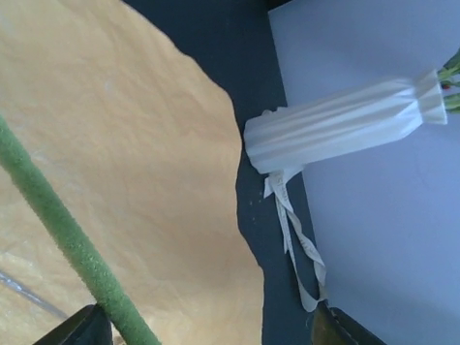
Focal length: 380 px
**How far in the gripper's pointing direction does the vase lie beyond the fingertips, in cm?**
36.7

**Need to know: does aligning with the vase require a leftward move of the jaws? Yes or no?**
no

